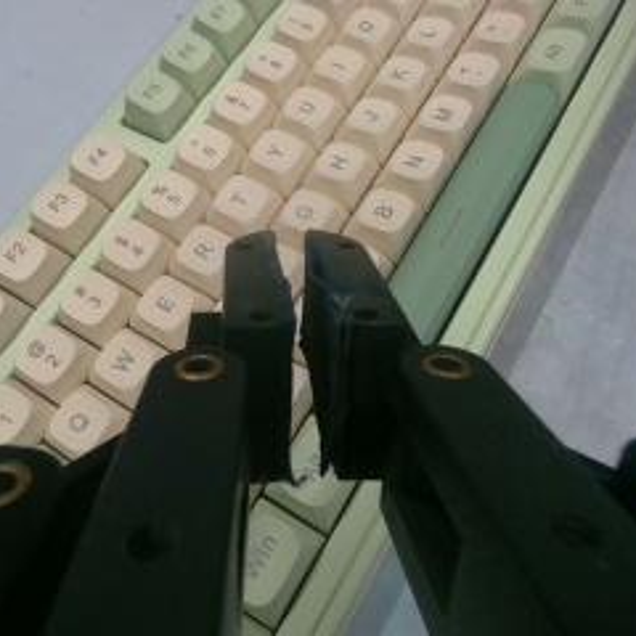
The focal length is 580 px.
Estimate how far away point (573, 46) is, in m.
0.170
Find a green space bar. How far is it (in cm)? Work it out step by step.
Location: (441, 261)
Opposite edges: (446, 188), (501, 220)
Span in pixels = √((501 - 446)² + (220 - 188)²) = 64 px
Real span ≈ 1.7 cm
Depth = focal length · real span / span in pixels = 580 · 1.7 / 64 = 15.4 cm
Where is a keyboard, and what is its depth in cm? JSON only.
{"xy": [385, 123], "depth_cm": 16.9}
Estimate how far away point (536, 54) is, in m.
0.172
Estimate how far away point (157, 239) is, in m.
0.161
